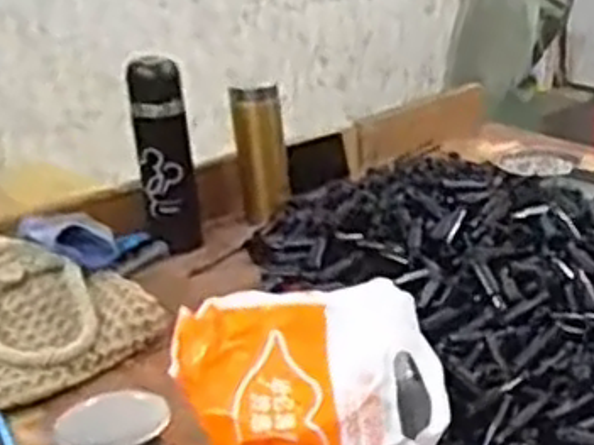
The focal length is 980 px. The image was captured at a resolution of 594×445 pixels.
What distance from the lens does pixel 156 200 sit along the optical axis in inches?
48.75

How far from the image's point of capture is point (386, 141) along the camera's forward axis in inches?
60.68

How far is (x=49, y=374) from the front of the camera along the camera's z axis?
3.180 ft

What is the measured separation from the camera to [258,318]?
78.3 centimetres

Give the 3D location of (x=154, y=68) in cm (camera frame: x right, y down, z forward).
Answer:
(-15.1, -17.0, 118.4)

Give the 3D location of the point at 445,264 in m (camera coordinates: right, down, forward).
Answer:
(0.162, 0.046, 1.067)

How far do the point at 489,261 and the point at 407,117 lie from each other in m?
0.555

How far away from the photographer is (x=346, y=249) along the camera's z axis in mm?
1170

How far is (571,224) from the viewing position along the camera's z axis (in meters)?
1.050

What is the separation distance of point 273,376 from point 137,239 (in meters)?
0.522

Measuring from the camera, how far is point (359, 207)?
120.4cm

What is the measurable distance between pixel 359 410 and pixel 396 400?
33 millimetres

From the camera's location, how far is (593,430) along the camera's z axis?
2.430ft

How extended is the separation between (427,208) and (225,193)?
0.276 meters

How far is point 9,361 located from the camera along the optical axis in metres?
0.978

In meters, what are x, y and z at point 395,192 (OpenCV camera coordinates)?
(0.121, -0.037, 1.215)

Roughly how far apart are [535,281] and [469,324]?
0.091 metres
